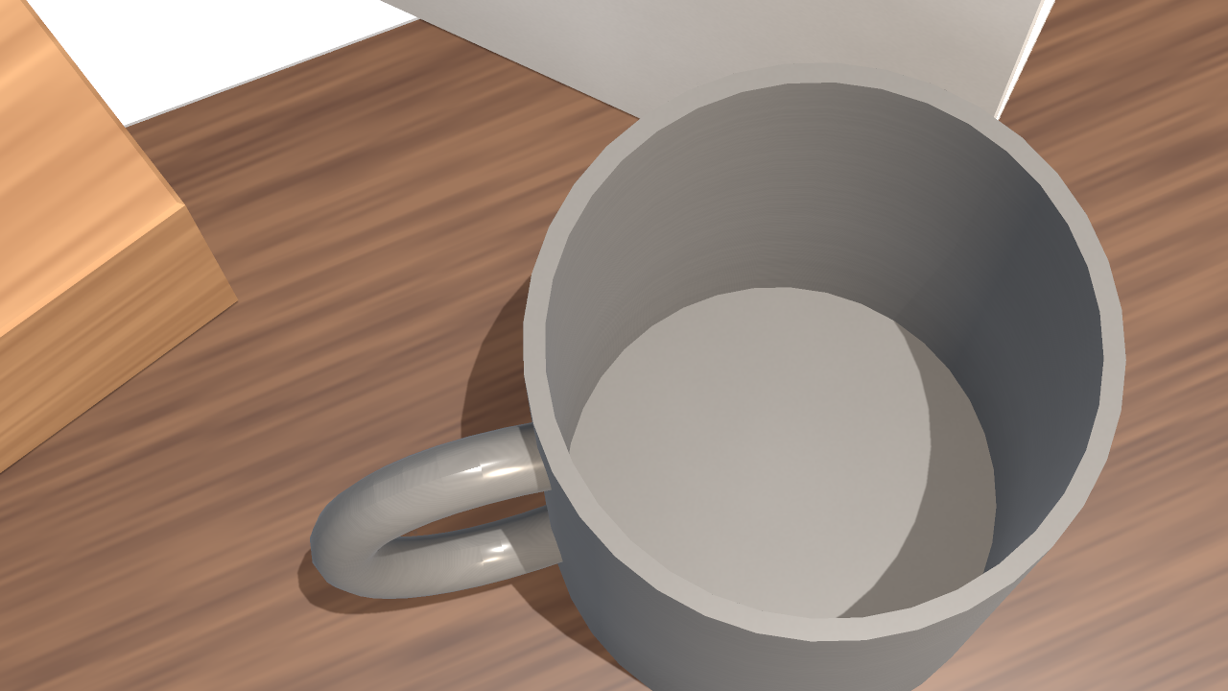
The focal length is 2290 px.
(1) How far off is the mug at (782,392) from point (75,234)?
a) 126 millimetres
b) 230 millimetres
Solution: a) 126 millimetres
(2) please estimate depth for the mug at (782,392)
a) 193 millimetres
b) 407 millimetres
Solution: b) 407 millimetres
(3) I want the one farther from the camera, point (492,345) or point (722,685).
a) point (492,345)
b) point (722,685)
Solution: a) point (492,345)
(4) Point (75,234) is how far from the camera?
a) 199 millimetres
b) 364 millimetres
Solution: b) 364 millimetres
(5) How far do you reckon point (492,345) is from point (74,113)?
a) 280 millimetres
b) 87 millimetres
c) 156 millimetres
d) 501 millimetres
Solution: b) 87 millimetres
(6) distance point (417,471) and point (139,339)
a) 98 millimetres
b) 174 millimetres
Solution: a) 98 millimetres
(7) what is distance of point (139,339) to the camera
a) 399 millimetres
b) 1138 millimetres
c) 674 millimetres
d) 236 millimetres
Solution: a) 399 millimetres
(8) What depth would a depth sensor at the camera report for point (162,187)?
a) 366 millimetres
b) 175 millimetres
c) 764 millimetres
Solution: a) 366 millimetres
